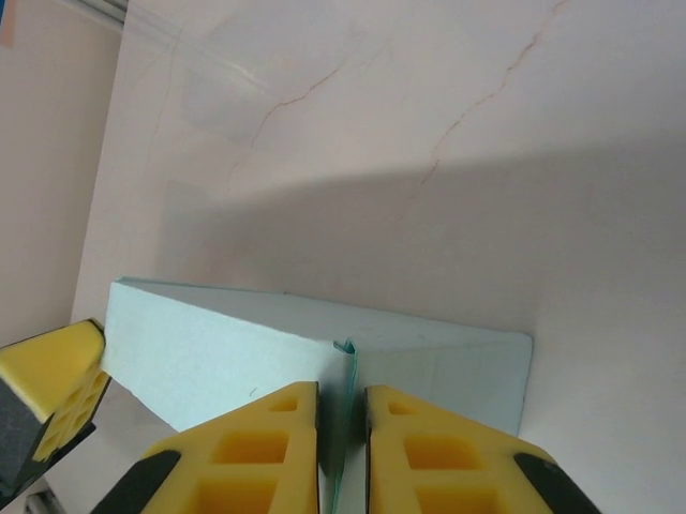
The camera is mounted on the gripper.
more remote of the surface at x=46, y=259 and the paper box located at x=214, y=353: surface at x=46, y=259
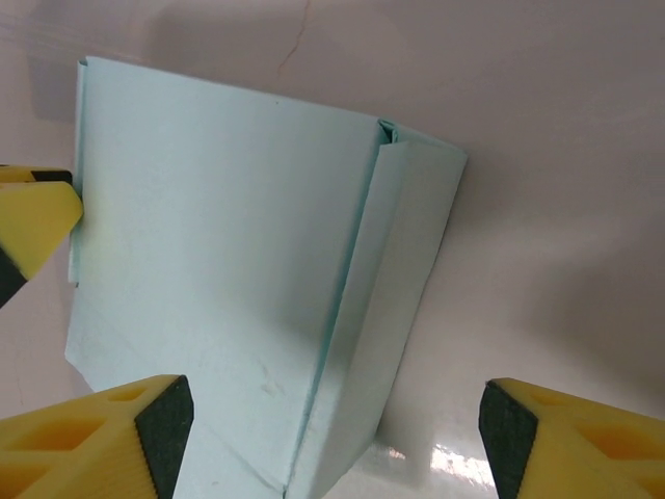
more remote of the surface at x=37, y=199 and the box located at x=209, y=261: surface at x=37, y=199
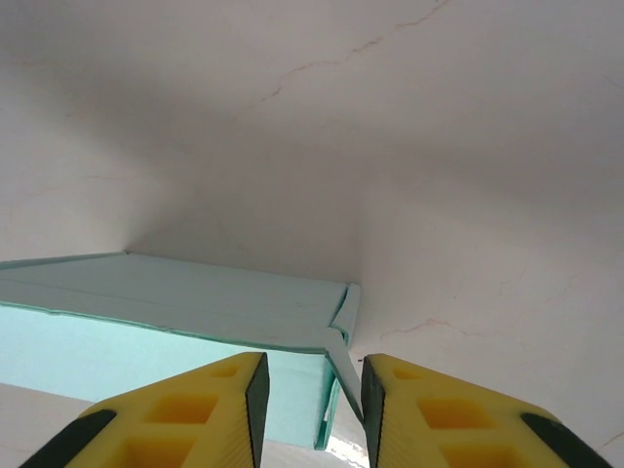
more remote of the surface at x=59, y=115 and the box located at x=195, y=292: surface at x=59, y=115
